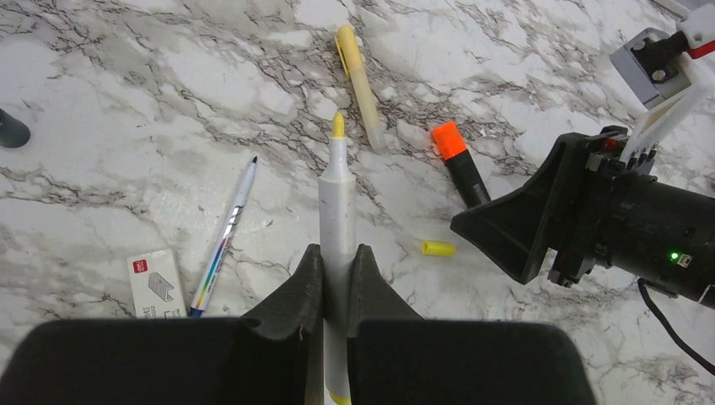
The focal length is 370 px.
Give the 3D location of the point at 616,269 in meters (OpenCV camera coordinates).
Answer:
(0.297, 0.073, 0.420)

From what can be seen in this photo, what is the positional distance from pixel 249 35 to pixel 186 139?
0.368 feet

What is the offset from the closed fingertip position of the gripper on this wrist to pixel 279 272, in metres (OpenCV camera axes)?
(-0.060, 0.035, 0.152)

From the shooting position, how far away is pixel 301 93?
33.2 cm

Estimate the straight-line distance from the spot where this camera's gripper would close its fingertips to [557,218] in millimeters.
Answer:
149

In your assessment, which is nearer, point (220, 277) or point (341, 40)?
point (220, 277)

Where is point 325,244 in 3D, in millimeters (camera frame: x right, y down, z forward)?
(-11, 12, 120)

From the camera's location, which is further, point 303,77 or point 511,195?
point 303,77

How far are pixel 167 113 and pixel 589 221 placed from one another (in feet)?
1.03

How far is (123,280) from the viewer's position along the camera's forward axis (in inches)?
10.46

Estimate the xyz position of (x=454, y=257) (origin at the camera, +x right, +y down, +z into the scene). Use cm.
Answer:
(9.1, 5.0, 35.5)

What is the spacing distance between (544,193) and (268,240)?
0.687 feet

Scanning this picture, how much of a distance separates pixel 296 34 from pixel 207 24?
0.252ft

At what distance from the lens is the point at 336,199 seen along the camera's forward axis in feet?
0.37

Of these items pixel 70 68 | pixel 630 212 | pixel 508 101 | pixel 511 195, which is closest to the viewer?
pixel 630 212

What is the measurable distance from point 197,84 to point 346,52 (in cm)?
13.2

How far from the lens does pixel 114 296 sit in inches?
10.33

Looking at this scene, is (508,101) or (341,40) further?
(508,101)

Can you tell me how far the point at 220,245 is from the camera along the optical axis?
28.3 cm

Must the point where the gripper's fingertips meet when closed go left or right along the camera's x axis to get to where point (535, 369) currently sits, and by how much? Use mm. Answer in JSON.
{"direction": "right", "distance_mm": 23}

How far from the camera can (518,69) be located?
1.378 ft

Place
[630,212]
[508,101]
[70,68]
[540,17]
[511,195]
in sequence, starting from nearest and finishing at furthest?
[630,212] < [511,195] < [70,68] < [508,101] < [540,17]

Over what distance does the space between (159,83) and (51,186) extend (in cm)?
10.9

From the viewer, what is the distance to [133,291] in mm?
253

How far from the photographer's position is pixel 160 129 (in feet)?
0.95

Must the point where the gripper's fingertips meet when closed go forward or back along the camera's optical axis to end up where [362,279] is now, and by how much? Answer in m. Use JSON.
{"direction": "back", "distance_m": 0.046}

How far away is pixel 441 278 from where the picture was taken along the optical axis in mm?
347
